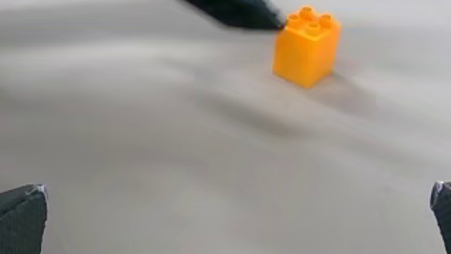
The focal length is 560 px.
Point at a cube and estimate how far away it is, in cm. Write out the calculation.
Location: (307, 46)
Edges: (297, 86), (313, 10)
Apparent span = √((313 - 297)² + (86 - 10)²) = 78 px
True span ≈ 4.8 cm
Distance from the camera = focal length × true span / apparent span = 560 × 4.8 / 78 = 34.5 cm
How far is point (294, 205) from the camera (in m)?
0.28
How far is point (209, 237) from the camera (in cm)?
26.6
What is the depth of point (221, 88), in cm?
35.9
